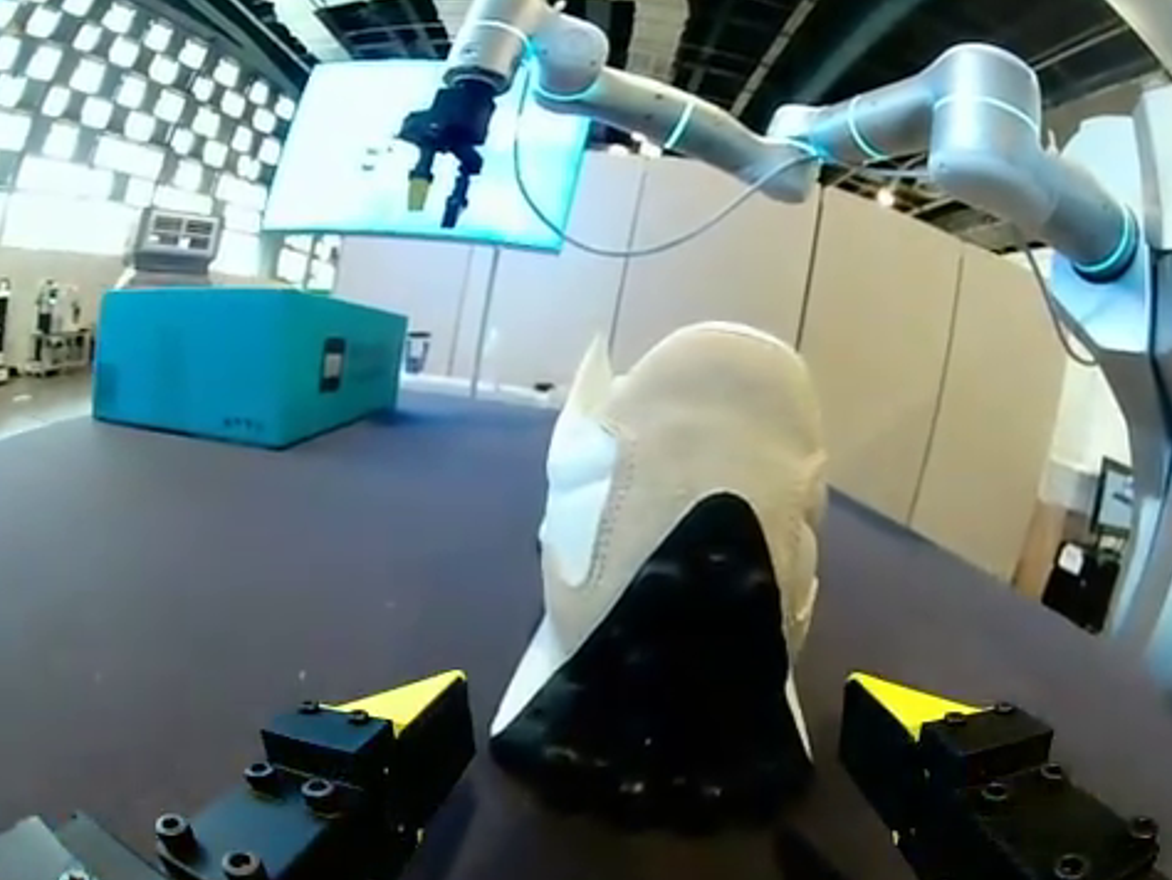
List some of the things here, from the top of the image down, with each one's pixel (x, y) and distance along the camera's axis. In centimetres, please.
1. large display screen: [344, 166], 120.5 cm
2. white and black shoe: [686, 498], 10.7 cm

